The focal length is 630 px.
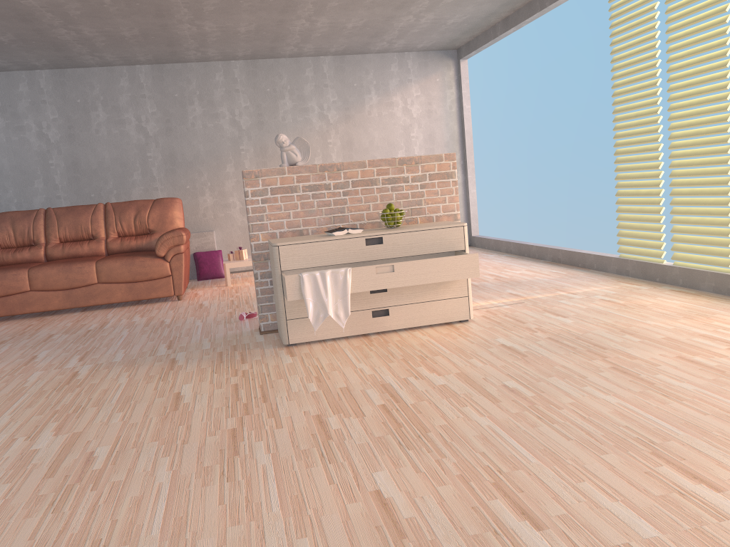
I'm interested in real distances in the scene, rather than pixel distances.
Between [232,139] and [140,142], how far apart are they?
1031 mm

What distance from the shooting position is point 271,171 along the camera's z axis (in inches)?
157

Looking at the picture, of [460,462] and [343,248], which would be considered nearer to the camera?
[460,462]

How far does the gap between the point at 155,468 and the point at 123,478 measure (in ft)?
0.35

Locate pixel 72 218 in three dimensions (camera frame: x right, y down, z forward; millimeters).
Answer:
(-2882, -544, 6227)

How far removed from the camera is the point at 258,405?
2709mm

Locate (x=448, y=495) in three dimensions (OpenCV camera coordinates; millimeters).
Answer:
(237, 629, 1790)

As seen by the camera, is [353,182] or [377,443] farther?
[353,182]

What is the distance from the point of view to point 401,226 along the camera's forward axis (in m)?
4.03

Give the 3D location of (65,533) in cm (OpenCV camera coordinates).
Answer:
(-84, 73, 177)

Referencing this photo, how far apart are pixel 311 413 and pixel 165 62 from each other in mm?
5787

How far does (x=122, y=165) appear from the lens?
7.22 metres

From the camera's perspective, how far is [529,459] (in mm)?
1971

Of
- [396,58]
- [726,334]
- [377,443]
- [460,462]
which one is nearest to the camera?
[460,462]

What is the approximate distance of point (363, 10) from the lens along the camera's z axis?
574cm

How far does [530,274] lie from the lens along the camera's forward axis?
5.50m

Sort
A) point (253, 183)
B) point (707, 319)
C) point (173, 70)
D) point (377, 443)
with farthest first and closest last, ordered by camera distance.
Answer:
point (173, 70) > point (253, 183) > point (707, 319) > point (377, 443)

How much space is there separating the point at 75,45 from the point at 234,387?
4636 millimetres

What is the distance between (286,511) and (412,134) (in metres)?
6.61

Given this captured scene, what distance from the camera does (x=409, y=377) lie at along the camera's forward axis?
2.91m

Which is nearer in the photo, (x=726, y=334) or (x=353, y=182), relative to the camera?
(x=726, y=334)

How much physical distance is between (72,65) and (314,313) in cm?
511

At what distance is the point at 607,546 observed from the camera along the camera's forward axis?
1.48 m
